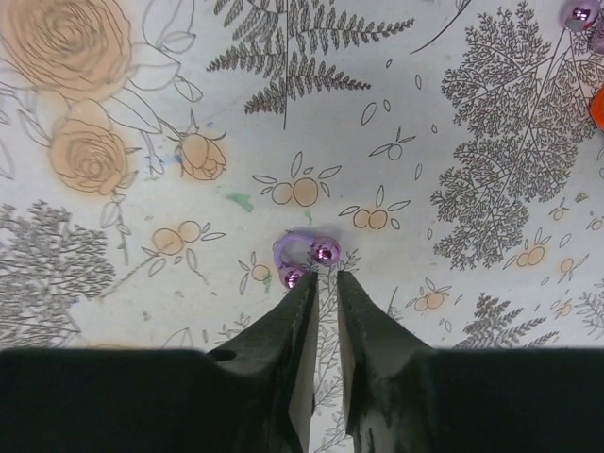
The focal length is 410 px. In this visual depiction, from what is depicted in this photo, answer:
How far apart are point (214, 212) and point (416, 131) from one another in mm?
91

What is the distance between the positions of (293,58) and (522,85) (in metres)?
0.099

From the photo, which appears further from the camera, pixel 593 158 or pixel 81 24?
pixel 593 158

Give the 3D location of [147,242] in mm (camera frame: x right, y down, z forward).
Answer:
(-63, 6, 173)

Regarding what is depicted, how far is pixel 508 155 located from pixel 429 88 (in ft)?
0.172

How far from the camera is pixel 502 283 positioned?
0.707 ft

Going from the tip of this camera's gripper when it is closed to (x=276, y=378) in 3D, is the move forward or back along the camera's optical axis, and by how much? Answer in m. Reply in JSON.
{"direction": "back", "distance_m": 0.079}

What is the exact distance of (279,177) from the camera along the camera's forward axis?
170 millimetres

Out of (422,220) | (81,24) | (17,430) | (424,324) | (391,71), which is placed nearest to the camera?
(17,430)

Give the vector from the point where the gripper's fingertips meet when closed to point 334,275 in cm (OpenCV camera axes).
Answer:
(0.6, 0.3, 4.6)

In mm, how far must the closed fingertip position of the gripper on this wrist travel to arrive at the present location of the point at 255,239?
45

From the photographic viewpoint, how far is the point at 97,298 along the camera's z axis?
7.08 inches

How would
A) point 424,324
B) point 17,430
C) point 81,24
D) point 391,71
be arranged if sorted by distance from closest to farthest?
point 17,430, point 81,24, point 391,71, point 424,324

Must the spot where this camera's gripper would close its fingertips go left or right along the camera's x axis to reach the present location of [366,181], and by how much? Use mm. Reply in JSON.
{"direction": "right", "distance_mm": 19}

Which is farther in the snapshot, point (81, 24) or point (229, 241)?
point (229, 241)

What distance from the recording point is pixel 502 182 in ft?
0.618

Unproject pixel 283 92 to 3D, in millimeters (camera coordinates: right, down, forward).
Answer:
(-7, -51, 156)

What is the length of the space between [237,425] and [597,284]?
25.3 cm

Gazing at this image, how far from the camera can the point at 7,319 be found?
0.177 meters

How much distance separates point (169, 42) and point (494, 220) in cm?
16.2

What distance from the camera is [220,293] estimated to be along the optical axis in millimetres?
189

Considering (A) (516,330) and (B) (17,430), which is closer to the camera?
(B) (17,430)

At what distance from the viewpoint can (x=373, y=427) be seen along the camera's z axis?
0.068 metres

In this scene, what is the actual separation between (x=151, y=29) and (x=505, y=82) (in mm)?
140

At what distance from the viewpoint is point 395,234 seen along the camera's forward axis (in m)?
0.191

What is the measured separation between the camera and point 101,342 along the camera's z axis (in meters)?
0.189

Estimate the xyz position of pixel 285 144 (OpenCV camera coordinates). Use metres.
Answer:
(-0.006, -0.033, 0.164)
